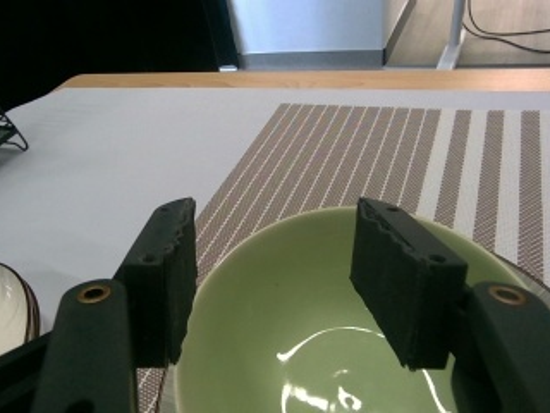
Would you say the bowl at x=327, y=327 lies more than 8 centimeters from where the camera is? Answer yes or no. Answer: yes
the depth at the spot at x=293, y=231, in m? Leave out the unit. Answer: 0.170
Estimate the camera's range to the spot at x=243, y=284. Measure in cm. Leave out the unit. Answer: 16.5
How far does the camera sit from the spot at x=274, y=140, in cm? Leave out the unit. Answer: 34.6
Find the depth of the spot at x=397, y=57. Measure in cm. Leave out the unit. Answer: 176.3
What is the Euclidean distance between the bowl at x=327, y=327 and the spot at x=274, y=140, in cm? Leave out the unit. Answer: 20.2
